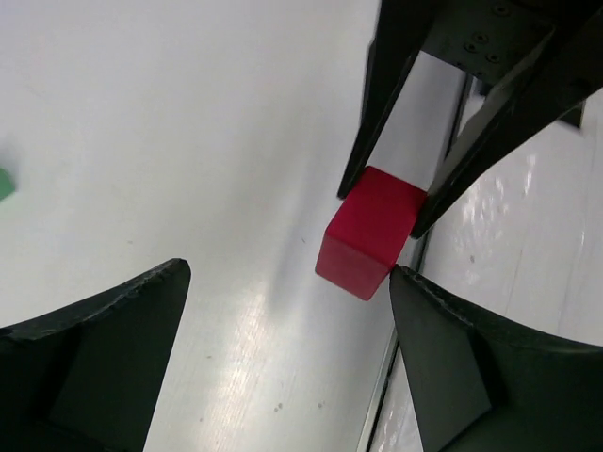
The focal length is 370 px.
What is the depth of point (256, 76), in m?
0.405
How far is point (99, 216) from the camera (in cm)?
38.4
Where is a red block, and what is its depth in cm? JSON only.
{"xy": [367, 233], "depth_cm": 14.7}
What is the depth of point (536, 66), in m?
0.110
